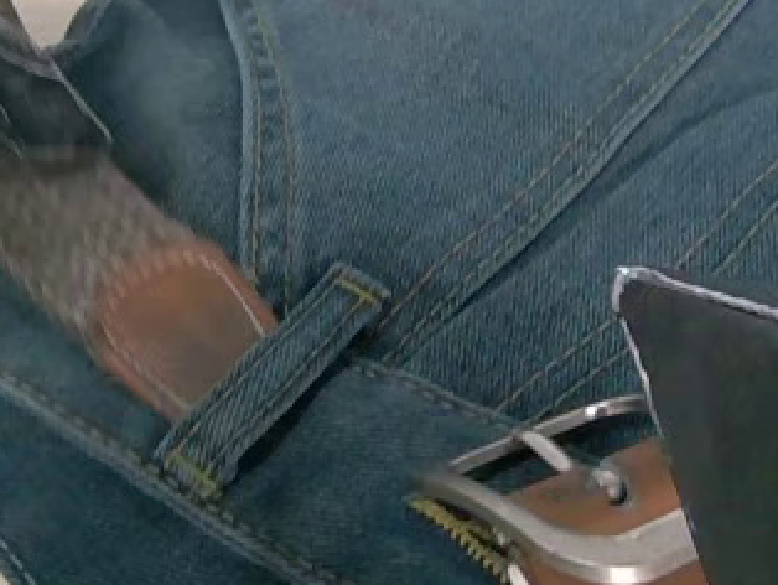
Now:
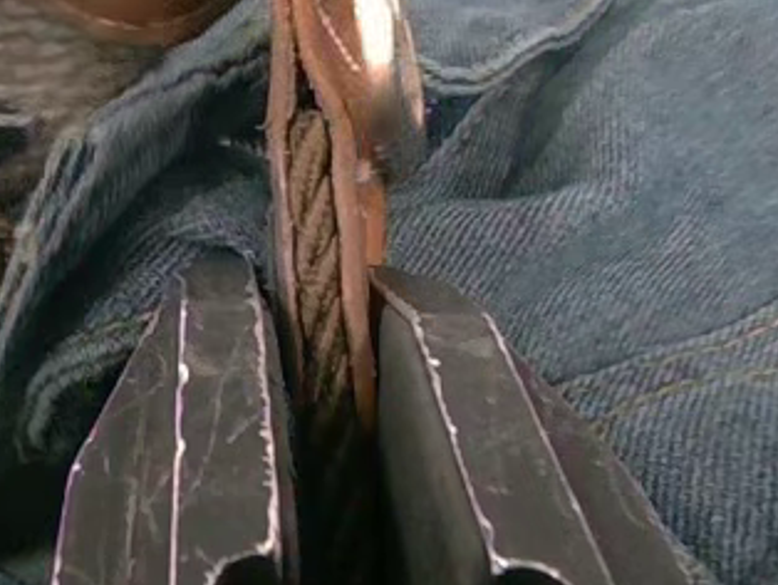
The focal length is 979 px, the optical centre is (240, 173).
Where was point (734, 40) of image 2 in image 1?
out of view
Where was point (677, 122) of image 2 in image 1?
out of view
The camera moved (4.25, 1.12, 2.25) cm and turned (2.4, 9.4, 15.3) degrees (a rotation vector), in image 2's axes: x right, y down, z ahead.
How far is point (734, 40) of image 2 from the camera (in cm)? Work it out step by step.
In image 1: out of view, so can't triangulate
Estimated depth: about 16.0 cm
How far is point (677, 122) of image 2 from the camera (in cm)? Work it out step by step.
In image 1: out of view, so can't triangulate
Estimated depth: about 15.0 cm
